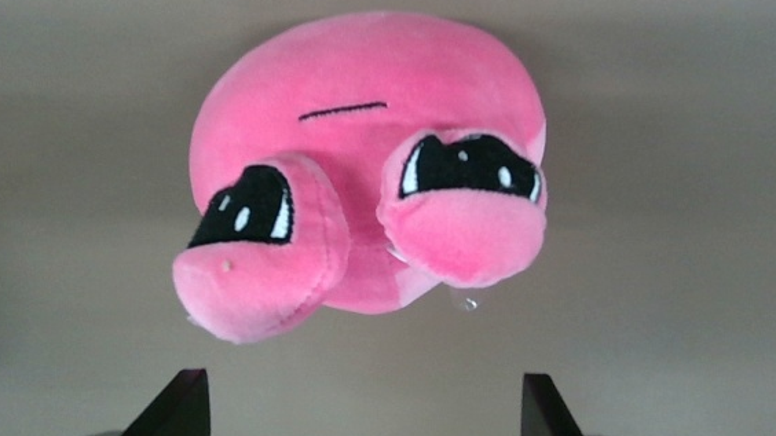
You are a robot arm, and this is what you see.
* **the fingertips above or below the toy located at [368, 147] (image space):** Below.
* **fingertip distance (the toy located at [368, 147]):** 83 mm.
